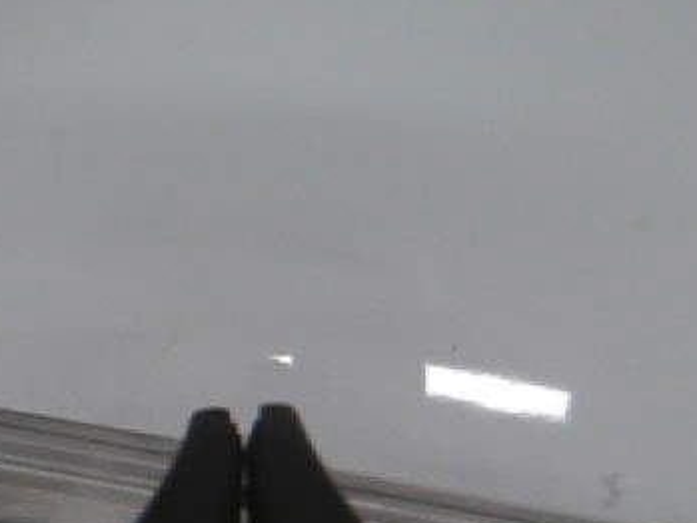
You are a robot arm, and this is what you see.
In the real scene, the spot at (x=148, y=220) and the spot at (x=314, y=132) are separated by 3 centimetres, point to point.
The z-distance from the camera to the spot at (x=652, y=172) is 16 centimetres.
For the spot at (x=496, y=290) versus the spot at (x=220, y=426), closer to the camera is the spot at (x=220, y=426).
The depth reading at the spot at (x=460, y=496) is 16 centimetres.
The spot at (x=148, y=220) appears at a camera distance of 16 centimetres.
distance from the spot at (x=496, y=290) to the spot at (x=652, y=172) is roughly 3 centimetres
